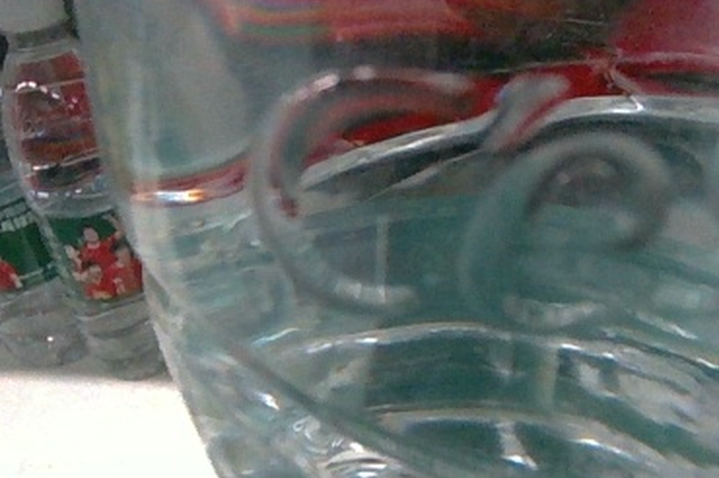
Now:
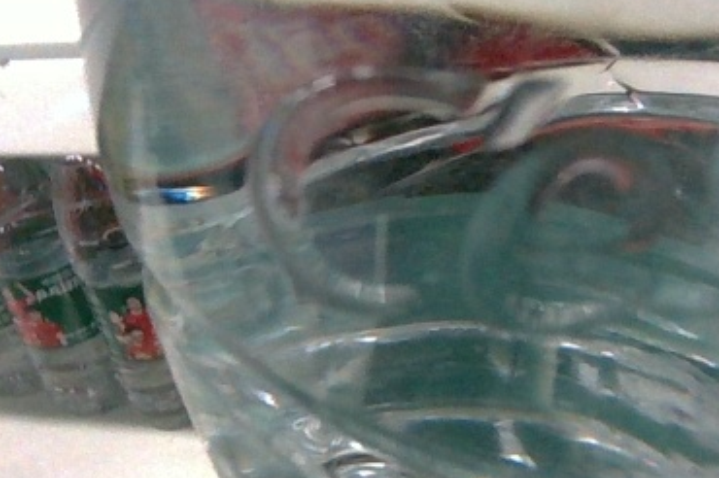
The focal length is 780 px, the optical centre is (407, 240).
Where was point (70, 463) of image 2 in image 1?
[26, 415]
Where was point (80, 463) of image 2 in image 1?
[37, 415]
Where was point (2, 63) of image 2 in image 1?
out of view
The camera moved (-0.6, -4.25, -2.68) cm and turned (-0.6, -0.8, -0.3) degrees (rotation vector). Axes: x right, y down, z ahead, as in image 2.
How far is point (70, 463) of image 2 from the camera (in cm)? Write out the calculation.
Match in image 1: (26, 415)
Lens distortion: small
Corrected for the turn = (26, 415) rotated by (0.6, 0.8, 0.3) degrees = (39, 403)
Disparity in y = 403 - 463 = -60 px
Pixels from centre = 403 - 240 = 163 px
Depth = (focal length × move down - pixels from centre × move ahead) / disparity = (780 × (-4.25) - 163 × (-2.68)) / (-60) = (-3315 - (-436.84)) / (-60) = -2878.16 / (-60) = 48.0 cm
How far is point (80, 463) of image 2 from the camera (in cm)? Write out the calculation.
Match in image 1: (37, 415)
Lens distortion: small
Corrected for the turn = (37, 415) rotated by (0.6, 0.8, 0.3) degrees = (50, 403)
Disparity in y = 403 - 463 = -60 px
Pixels from centre = 403 - 240 = 163 px
Depth = (focal length × move down - pixels from centre × move ahead) / disparity = (780 × (-4.25) - 163 × (-2.68)) / (-60) = (-3315 - (-436.84)) / (-60) = -2878.16 / (-60) = 48.0 cm
